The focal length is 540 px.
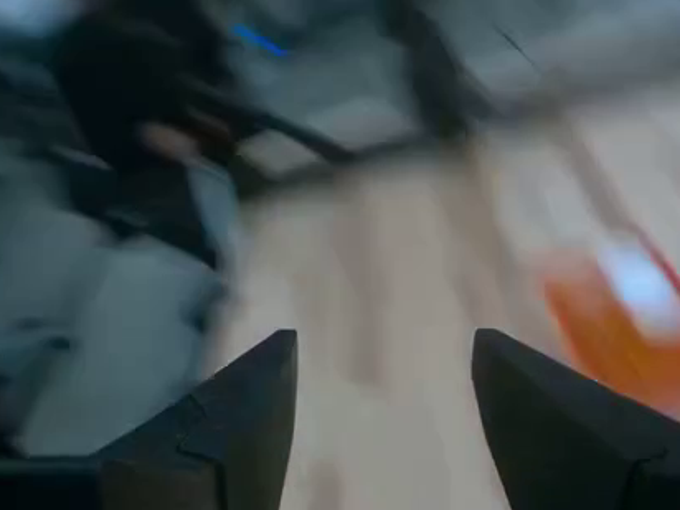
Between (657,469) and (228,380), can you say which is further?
(228,380)

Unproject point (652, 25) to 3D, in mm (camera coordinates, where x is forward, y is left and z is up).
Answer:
(768, -450, 330)

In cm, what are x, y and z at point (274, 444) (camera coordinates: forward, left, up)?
(8.3, 1.0, -2.9)

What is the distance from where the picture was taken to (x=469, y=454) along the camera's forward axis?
1.529 ft

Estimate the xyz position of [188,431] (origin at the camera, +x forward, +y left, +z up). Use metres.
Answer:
(0.063, 0.018, -0.021)

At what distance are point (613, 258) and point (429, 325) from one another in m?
0.20

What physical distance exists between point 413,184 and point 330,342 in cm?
26.2

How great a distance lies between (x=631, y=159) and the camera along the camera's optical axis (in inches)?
24.42

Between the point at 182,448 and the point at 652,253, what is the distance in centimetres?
57.2

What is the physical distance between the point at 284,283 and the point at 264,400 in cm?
62.8

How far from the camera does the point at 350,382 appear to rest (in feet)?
1.84

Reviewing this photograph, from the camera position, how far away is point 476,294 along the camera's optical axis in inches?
22.70

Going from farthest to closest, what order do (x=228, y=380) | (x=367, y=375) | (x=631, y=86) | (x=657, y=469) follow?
(x=631, y=86)
(x=367, y=375)
(x=228, y=380)
(x=657, y=469)

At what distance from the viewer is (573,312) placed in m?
0.51

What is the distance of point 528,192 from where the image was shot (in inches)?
25.50

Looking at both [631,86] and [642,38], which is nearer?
[631,86]

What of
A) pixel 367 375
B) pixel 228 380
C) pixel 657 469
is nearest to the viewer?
pixel 657 469

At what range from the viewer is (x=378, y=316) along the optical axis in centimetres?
60.6

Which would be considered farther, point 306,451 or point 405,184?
point 405,184

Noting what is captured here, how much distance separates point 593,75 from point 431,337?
1.533 feet

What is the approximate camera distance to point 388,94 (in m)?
0.88

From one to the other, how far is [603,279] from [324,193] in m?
0.41

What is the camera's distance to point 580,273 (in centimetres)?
54.2
